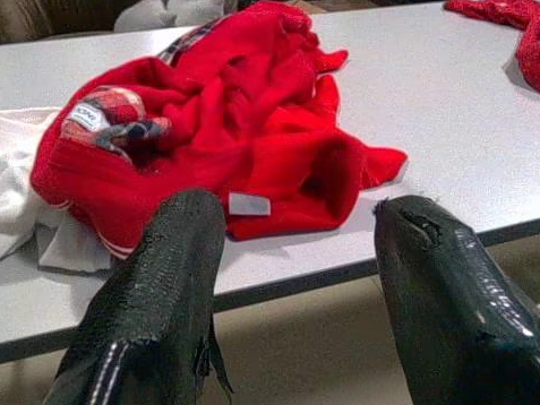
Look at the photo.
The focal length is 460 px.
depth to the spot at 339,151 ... 31.7cm
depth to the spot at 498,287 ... 6.5cm
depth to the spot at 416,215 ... 8.4cm
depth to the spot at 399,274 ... 8.8cm
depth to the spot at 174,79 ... 37.6cm
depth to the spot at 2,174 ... 30.5cm
